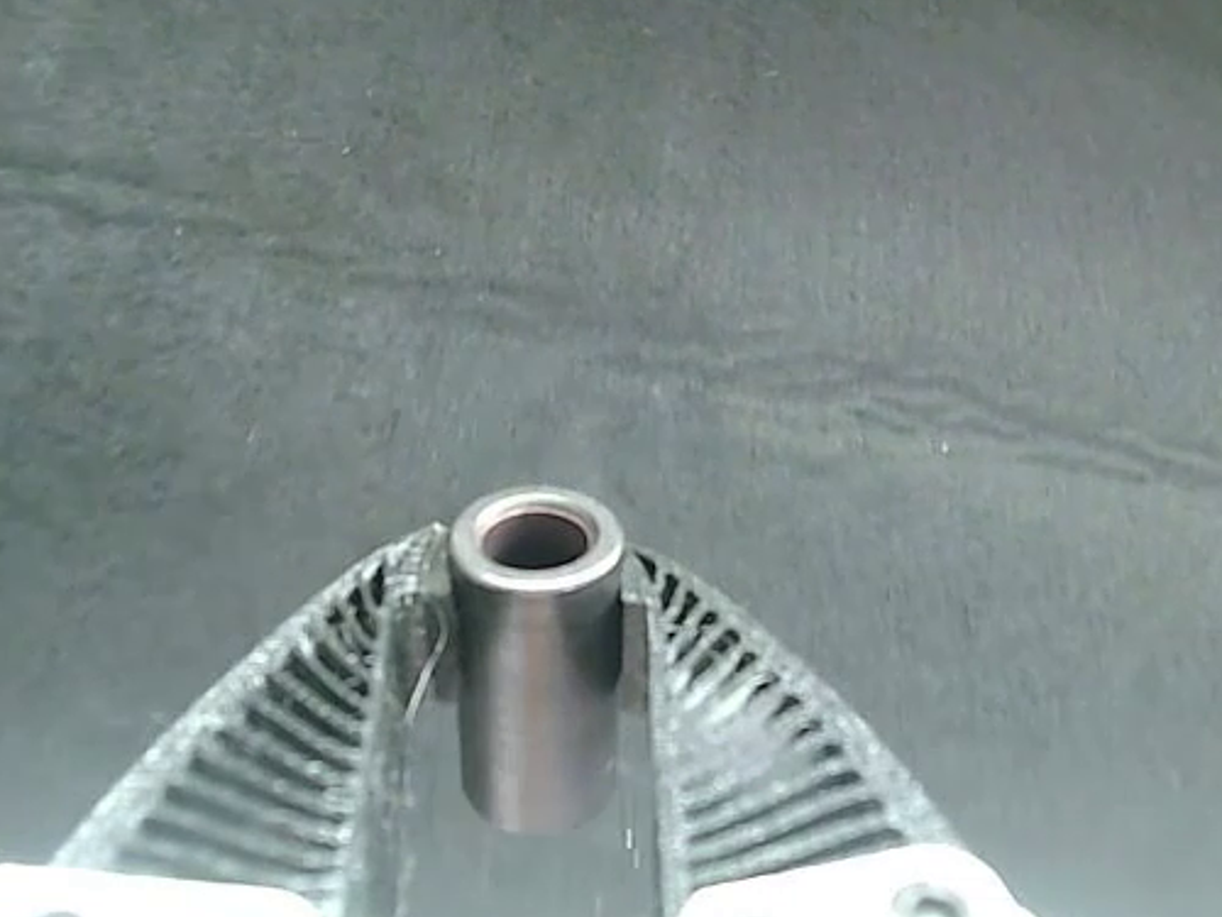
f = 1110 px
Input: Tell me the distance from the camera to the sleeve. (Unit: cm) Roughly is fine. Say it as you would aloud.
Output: twelve centimetres
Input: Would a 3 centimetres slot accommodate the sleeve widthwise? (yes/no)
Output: yes
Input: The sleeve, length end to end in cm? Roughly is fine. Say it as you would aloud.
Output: four centimetres
